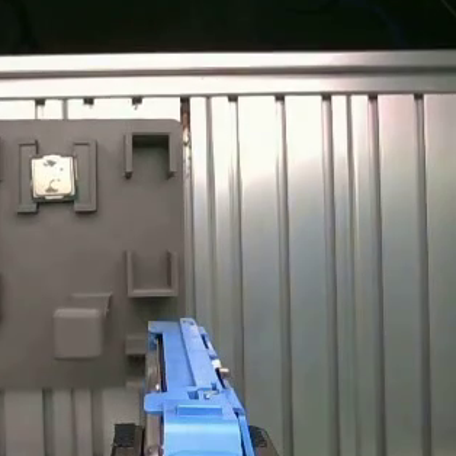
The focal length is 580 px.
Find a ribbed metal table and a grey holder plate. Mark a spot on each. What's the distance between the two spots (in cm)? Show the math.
Ribbed metal table: at (389, 305), depth: about 48.0 cm
Grey holder plate: at (42, 267), depth: about 46.1 cm
Offset across the image: about 28.9 cm
Depth offset = 48.0 - 46.1 = 1.9 cm
Total distance = sqrt(offset across the image^2 + depth offset^2) = sqrt(28.9^2 + 1.9^2) = 29.0 cm
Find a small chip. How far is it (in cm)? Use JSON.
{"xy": [53, 176], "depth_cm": 45.0}
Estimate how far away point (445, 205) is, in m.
0.483
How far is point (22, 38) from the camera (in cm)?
129.5
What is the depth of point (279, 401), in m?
0.476
